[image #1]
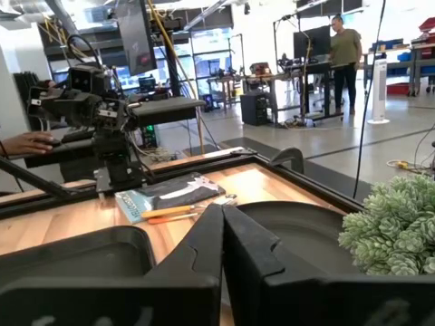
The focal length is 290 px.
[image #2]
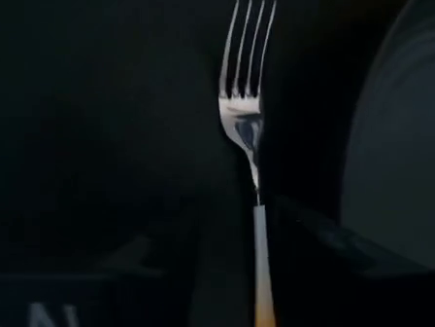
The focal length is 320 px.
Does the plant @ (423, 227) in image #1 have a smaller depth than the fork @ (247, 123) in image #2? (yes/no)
no
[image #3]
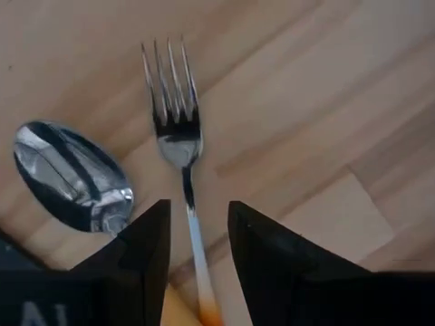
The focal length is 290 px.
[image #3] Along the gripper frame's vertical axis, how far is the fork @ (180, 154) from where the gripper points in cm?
1.5 cm up
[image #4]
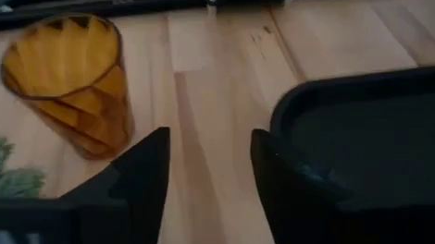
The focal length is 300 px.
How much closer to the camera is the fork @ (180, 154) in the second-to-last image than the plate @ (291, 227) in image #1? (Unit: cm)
34.3 cm
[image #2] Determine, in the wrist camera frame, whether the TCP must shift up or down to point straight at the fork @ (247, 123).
up
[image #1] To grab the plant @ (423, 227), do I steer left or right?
right
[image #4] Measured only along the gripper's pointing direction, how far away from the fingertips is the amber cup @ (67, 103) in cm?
about 8.5 cm
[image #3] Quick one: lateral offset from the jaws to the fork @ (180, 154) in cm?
0.9 cm left
